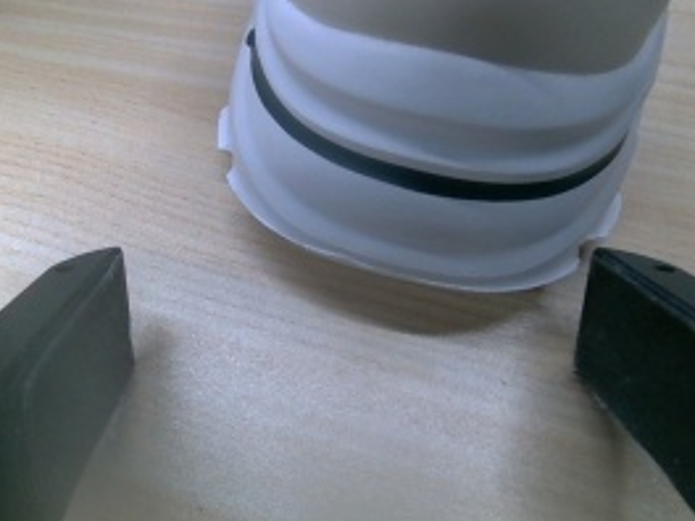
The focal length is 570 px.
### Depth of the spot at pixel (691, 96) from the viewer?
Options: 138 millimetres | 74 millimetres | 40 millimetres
138 millimetres

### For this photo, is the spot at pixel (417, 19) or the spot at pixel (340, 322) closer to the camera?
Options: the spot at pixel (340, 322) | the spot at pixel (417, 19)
the spot at pixel (417, 19)

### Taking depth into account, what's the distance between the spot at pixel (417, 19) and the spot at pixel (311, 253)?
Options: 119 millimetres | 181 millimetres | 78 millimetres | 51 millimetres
51 millimetres

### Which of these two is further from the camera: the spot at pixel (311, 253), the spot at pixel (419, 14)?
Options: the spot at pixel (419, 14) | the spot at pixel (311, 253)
the spot at pixel (311, 253)

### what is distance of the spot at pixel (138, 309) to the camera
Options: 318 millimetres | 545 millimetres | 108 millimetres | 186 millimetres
108 millimetres

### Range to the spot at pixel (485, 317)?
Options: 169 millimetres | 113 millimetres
113 millimetres

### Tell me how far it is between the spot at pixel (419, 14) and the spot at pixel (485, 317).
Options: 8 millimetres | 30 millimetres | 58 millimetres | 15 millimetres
58 millimetres

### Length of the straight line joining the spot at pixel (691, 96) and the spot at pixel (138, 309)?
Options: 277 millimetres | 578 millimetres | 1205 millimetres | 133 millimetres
133 millimetres

